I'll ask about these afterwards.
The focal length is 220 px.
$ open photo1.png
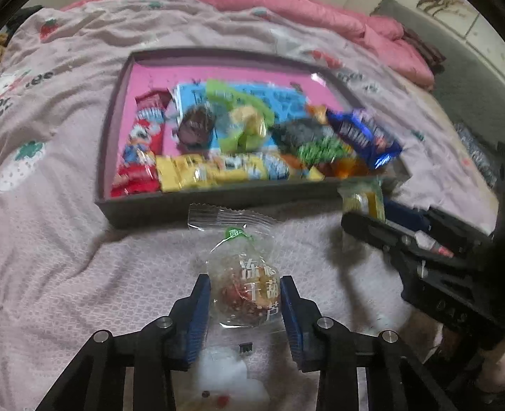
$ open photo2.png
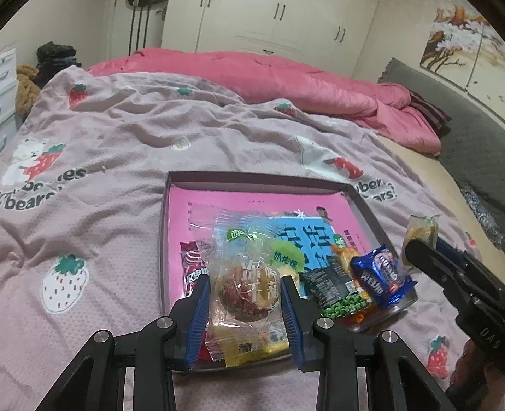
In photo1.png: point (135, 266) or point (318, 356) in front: Point (318, 356)
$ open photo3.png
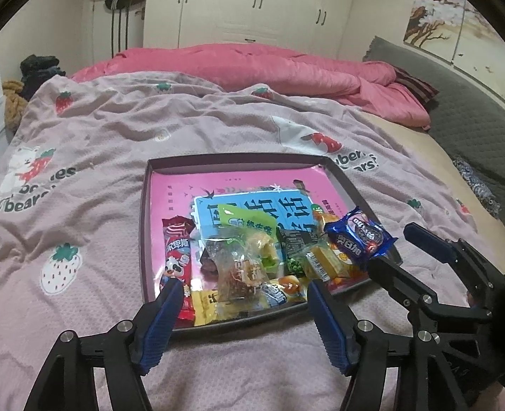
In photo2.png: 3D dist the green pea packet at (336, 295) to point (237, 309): 133 millimeters
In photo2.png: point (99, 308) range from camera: 146 millimeters
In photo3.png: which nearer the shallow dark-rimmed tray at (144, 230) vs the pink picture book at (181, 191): The shallow dark-rimmed tray
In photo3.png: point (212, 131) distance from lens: 385 millimeters
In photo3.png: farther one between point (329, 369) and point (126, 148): Point (126, 148)
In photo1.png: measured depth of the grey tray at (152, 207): 117 millimeters
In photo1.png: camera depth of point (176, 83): 214 millimeters
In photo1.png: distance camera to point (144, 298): 109 millimeters
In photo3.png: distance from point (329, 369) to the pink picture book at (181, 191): 274 millimeters
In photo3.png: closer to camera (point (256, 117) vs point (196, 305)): Point (196, 305)
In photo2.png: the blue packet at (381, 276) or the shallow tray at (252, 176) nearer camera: The blue packet
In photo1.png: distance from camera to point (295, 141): 172 millimeters
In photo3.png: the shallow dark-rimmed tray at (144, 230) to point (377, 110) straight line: 1107 millimeters
